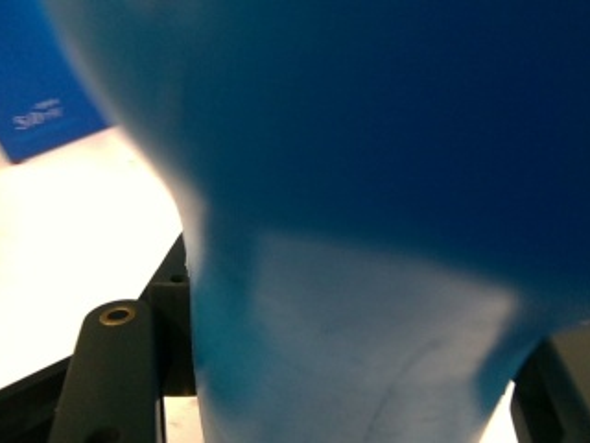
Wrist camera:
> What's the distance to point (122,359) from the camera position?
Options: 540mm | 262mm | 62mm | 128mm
62mm
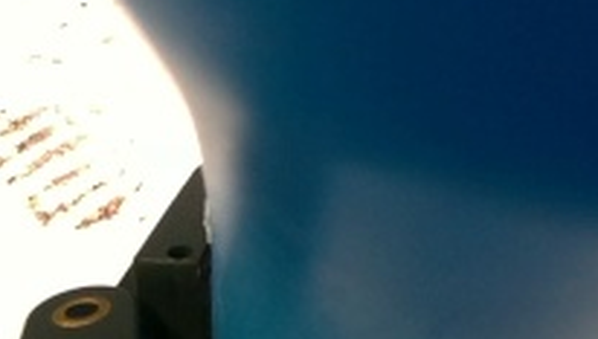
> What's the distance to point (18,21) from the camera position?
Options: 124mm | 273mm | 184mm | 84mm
273mm
